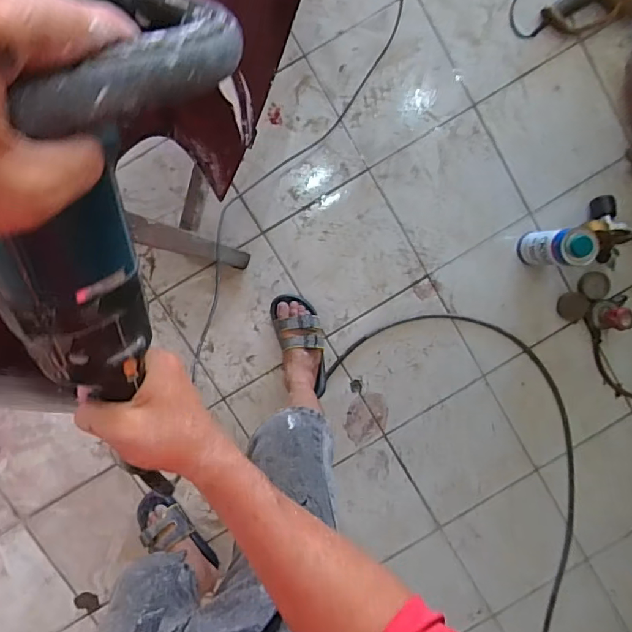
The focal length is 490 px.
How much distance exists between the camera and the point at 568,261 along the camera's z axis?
1.019m

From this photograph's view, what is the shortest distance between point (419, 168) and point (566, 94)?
38.5cm

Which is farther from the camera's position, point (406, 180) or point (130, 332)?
point (406, 180)

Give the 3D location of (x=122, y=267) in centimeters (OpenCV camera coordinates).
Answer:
(-12.5, -3.2, 31.8)

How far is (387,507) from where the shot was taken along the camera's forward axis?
4.198ft

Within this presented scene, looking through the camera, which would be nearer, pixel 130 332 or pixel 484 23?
pixel 130 332

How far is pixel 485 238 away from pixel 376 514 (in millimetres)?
757

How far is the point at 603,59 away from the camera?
3.832 ft

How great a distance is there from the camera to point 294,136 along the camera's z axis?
1153 mm

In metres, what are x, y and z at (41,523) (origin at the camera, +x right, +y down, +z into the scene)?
(-0.679, 0.514, 1.216)

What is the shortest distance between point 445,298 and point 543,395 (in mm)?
373

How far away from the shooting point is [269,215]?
3.850ft

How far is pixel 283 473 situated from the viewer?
2.222 ft

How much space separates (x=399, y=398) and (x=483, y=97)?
2.498ft

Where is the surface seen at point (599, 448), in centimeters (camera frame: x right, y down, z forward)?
(73.9, 34.6, 128.1)

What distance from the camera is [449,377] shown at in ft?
4.094

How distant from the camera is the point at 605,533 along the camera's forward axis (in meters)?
1.316

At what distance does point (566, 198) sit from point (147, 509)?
1.282 metres

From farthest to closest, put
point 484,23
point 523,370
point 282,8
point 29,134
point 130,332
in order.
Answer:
point 523,370
point 484,23
point 282,8
point 130,332
point 29,134

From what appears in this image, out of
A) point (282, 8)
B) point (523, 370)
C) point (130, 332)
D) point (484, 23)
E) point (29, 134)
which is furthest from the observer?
point (523, 370)

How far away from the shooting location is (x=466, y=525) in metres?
1.309

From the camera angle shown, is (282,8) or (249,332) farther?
(249,332)

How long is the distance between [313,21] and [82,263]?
109.3cm
